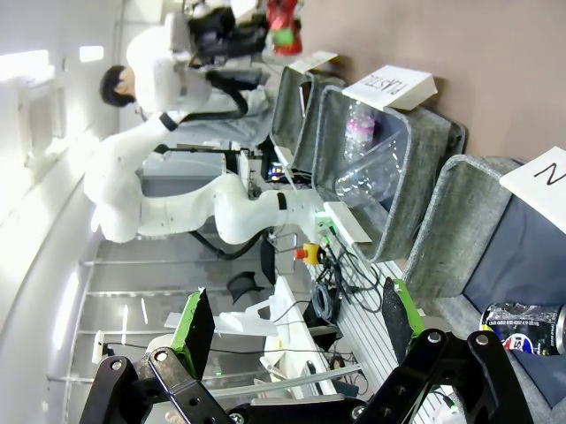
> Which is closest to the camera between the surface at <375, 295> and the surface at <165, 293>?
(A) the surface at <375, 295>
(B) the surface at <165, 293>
(A) the surface at <375, 295>
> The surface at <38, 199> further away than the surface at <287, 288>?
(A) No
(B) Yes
(B) Yes
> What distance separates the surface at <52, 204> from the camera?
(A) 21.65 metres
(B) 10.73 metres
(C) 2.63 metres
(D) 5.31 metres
(C) 2.63 metres
